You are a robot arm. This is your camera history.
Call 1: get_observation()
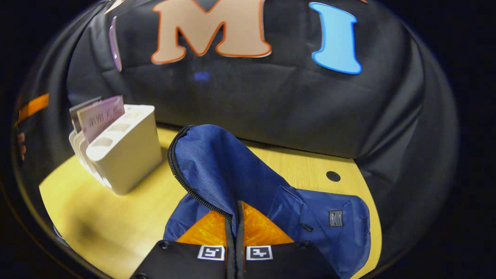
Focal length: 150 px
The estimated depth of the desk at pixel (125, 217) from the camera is 197 millimeters.
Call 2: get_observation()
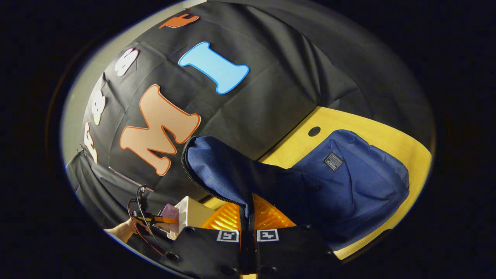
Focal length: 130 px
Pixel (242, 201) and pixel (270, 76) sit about 520 millimeters from each other.
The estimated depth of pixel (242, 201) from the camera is 104 millimeters.
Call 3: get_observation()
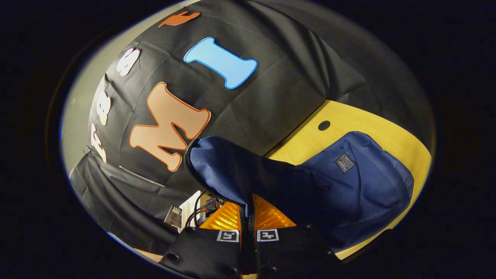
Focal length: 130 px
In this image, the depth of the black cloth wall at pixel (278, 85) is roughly 447 millimeters.
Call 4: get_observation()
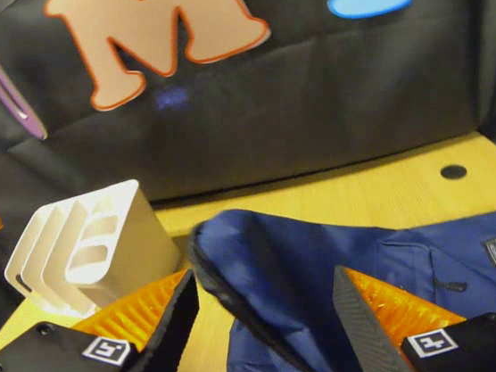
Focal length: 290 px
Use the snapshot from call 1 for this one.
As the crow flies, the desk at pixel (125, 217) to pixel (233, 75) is 529 millimeters.
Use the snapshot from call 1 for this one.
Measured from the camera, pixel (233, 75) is 426 millimeters away.
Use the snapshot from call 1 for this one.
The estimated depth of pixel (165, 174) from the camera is 359 millimeters.
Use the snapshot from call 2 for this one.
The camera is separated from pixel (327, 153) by 289 millimeters.
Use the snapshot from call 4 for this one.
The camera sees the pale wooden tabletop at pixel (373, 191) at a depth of 537 millimeters.
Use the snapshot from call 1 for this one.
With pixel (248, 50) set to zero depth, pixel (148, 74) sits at 60 millimeters.
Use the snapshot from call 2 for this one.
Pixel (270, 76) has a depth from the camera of 445 millimeters.
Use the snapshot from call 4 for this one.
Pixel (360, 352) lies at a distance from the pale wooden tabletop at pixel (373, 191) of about 501 millimeters.
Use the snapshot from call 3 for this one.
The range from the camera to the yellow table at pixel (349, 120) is 356 millimeters.
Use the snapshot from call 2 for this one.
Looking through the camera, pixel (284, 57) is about 409 millimeters away.
